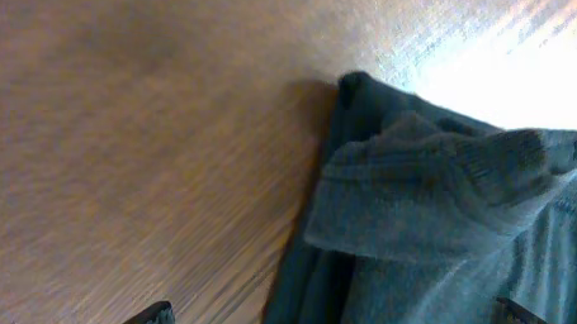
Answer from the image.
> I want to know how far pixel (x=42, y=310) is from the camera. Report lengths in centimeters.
15.4 centimeters
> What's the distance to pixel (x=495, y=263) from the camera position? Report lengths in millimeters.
178 millimeters
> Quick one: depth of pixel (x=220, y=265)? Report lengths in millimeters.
169 millimeters
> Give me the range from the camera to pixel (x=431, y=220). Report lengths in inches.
4.8 inches
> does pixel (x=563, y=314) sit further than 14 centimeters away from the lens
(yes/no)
Yes
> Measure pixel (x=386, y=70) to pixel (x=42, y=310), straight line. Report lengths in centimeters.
16.5 centimeters
